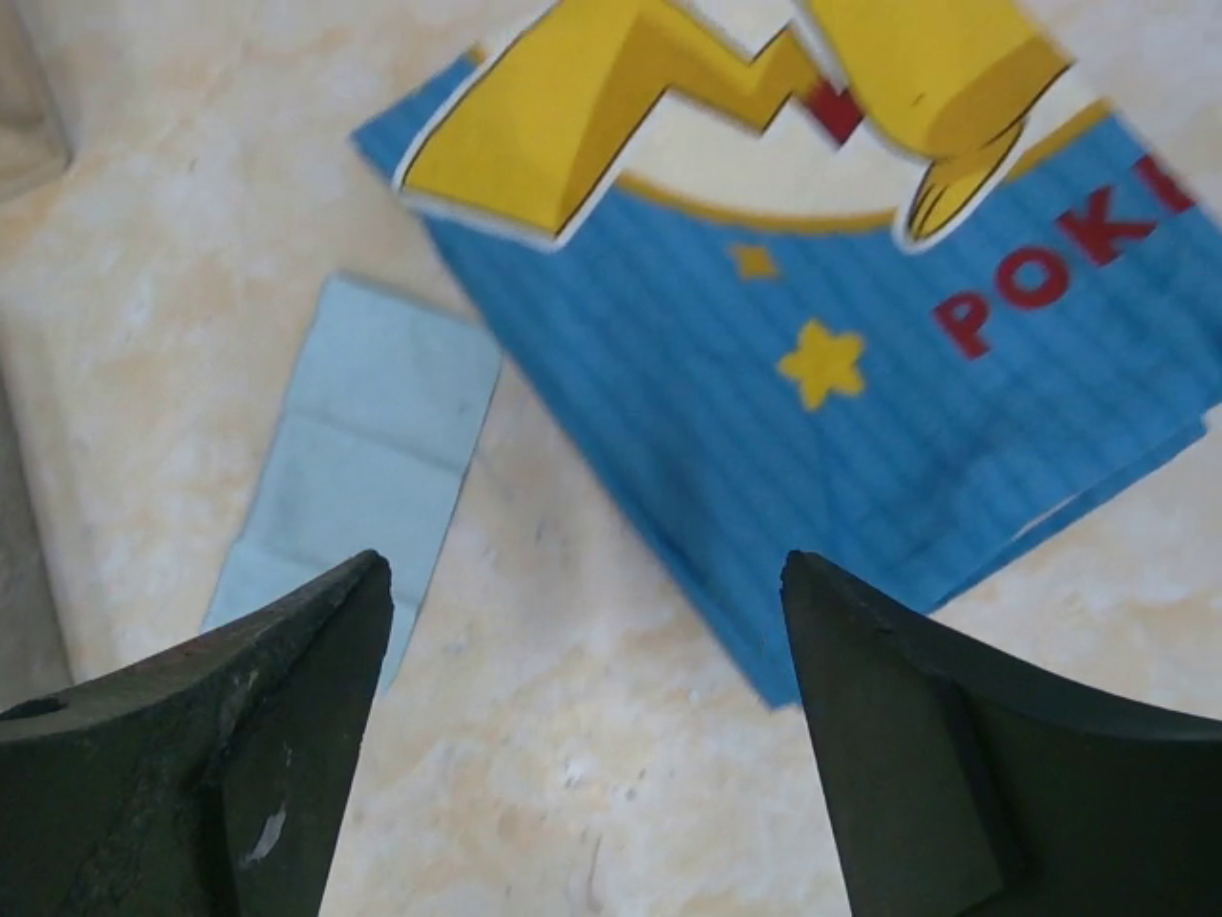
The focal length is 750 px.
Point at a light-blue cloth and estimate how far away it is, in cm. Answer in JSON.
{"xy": [392, 383], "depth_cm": 26.1}
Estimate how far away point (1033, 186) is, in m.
0.225
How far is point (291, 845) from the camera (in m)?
0.101
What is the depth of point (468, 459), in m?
0.260
